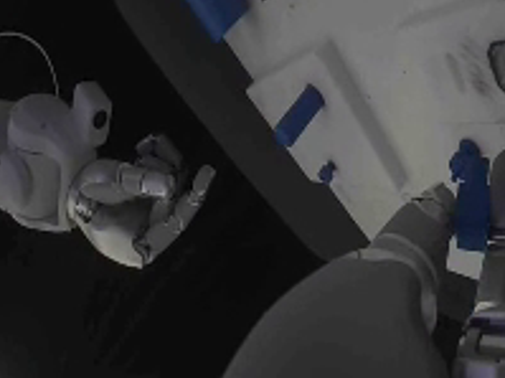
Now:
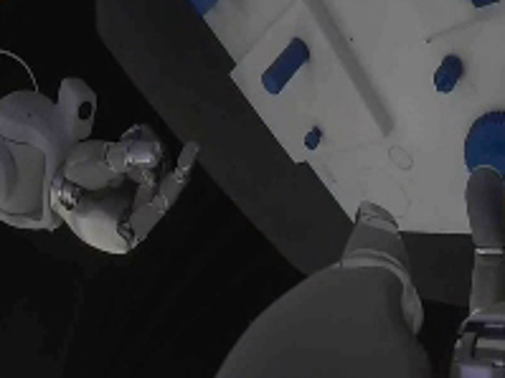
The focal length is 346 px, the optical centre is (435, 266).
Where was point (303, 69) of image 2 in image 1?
[318, 116]
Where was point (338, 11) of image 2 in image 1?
[356, 69]
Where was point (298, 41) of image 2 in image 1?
[313, 90]
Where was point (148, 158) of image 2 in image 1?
[162, 192]
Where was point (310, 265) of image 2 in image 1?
[330, 253]
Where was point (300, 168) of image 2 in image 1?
[316, 186]
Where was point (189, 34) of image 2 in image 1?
[206, 39]
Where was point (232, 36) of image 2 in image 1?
[248, 56]
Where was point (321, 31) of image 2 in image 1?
[336, 88]
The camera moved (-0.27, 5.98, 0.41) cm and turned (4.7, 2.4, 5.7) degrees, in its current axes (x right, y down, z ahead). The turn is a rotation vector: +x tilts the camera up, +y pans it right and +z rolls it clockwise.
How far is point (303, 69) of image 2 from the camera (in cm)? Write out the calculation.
Match in image 1: (318, 116)
Lens distortion: too large to triangulate
Depth by eye ≈ 23.7 cm
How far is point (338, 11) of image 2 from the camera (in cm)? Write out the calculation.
Match in image 1: (356, 69)
Lens distortion: too large to triangulate
Depth by eye ≈ 20.2 cm
